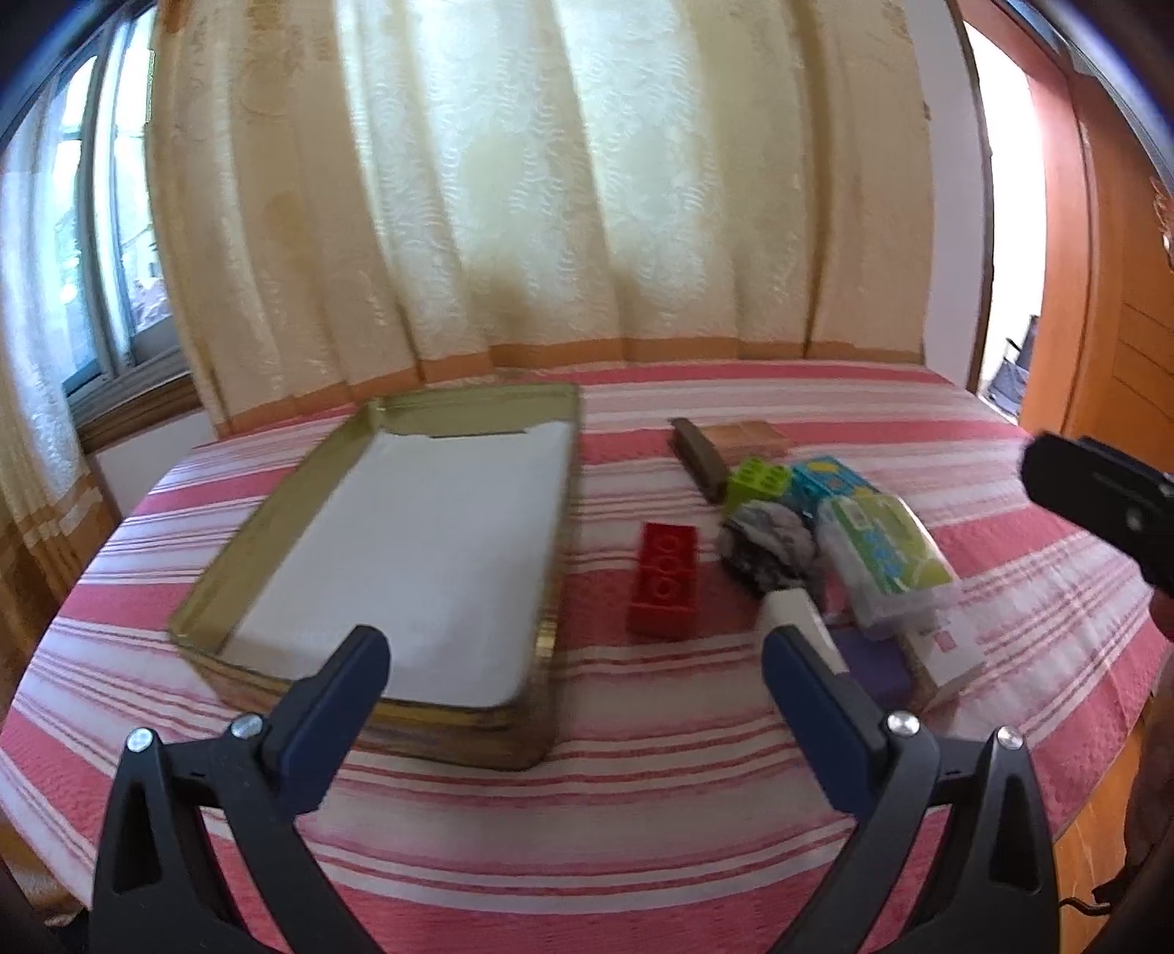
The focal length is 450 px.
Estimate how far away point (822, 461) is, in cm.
26.8
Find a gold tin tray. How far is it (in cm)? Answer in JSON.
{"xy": [547, 646], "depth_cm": 15.6}
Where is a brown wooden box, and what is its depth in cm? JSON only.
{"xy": [737, 439], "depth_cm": 33.0}
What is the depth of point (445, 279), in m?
0.433
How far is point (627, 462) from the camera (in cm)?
34.3
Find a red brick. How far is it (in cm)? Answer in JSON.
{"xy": [662, 579], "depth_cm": 20.8}
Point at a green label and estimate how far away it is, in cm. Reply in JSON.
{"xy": [885, 561], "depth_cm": 16.2}
